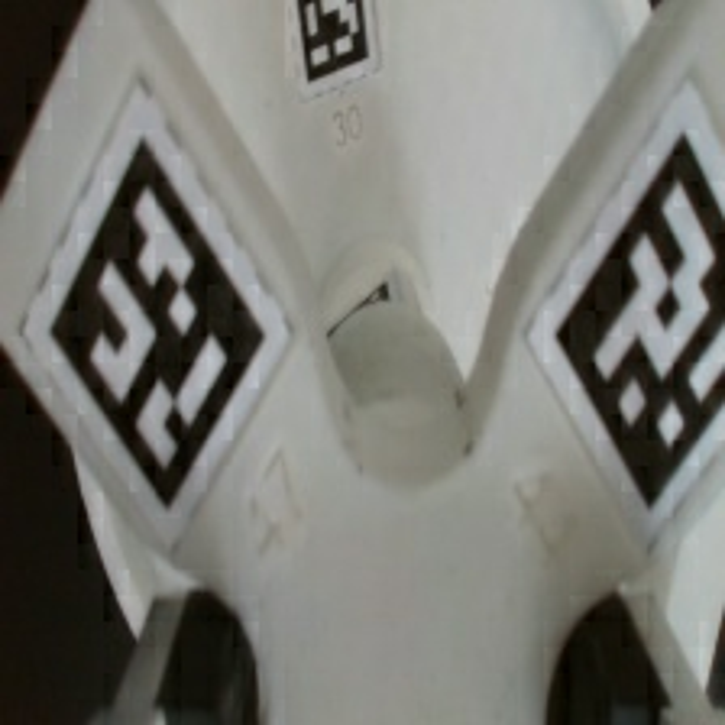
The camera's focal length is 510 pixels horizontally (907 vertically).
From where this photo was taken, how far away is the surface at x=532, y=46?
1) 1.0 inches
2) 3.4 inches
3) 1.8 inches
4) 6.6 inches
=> 4
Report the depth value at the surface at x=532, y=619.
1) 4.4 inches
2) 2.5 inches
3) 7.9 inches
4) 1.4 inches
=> 2
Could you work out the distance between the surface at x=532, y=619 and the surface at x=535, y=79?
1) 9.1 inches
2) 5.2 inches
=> 2
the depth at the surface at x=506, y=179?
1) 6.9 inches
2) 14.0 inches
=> 1
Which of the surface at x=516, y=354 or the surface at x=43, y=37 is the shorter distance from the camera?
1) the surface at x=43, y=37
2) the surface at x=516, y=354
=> 2
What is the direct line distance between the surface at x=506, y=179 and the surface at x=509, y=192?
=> 0.1 inches
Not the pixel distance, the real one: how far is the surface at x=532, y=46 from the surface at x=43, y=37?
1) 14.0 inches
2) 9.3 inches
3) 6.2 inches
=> 3
